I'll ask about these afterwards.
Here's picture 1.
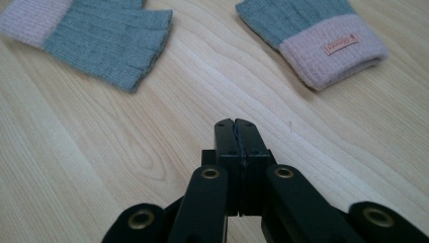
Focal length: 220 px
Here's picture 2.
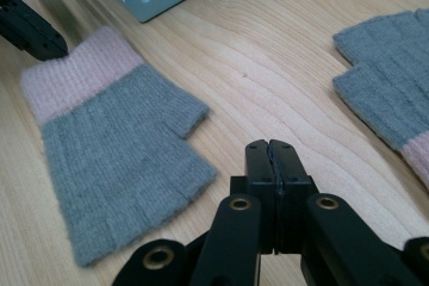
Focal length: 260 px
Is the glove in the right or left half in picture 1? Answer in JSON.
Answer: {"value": "right"}
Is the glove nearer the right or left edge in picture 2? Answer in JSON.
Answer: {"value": "left"}
